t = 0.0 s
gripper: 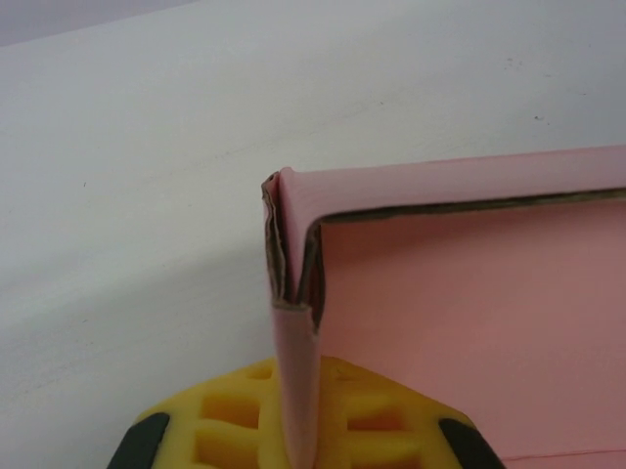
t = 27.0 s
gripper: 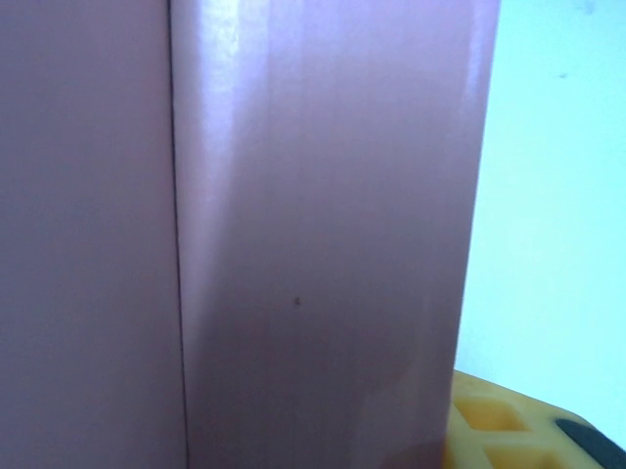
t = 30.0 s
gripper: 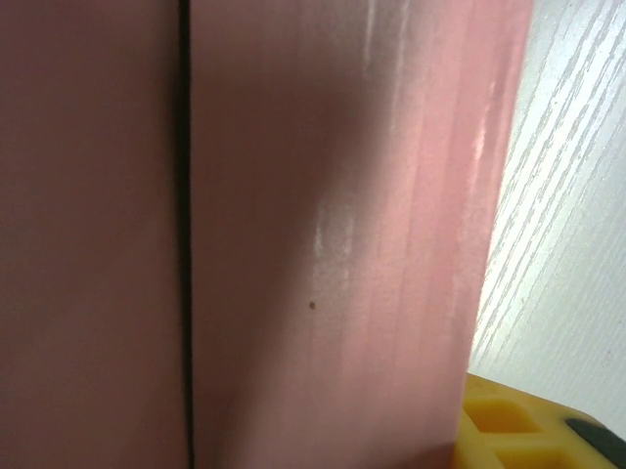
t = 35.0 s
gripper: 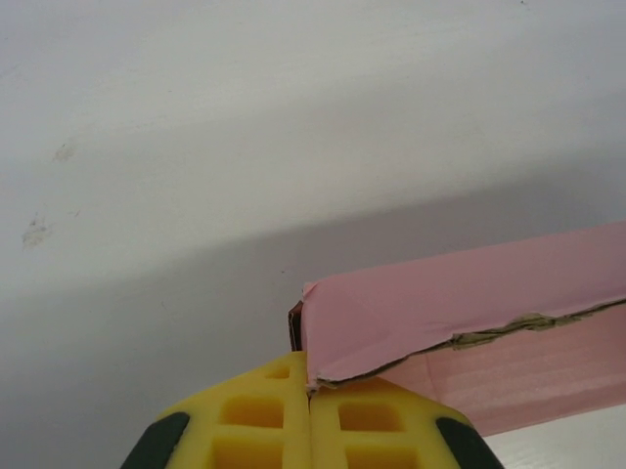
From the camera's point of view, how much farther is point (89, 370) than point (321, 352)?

4.3 in.

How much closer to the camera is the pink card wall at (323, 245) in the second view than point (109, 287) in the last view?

6.1 in.

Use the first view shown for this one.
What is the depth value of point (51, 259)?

7.5 in.

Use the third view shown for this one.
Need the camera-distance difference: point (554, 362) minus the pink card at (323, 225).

4.3 in.

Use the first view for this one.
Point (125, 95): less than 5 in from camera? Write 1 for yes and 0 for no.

0

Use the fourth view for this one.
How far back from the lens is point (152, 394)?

7.2 in.

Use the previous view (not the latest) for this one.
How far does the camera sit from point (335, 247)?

1.9 in.

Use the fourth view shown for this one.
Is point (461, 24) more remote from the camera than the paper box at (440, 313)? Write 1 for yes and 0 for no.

1

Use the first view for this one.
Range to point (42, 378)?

5.9 in.

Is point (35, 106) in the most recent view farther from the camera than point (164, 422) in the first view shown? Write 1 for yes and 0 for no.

1

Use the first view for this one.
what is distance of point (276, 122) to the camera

9.9 in.

